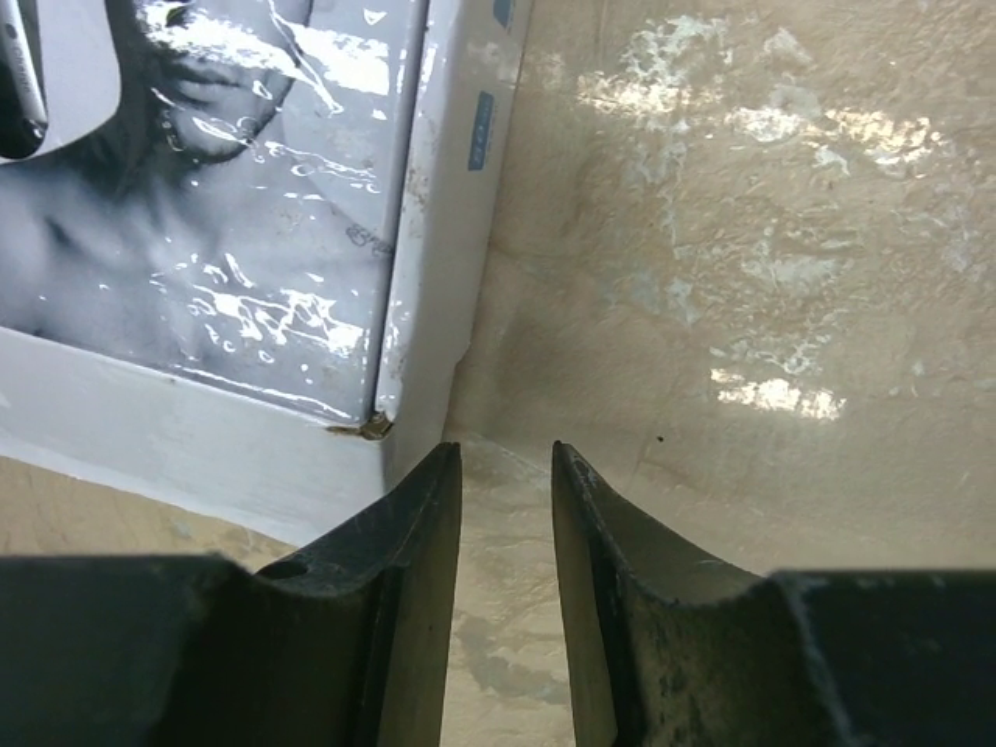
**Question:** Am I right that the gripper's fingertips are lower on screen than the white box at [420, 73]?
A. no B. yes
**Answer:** B.

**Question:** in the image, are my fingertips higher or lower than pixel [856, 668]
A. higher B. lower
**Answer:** A.

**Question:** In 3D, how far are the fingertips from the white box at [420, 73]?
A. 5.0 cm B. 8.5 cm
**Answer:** B.

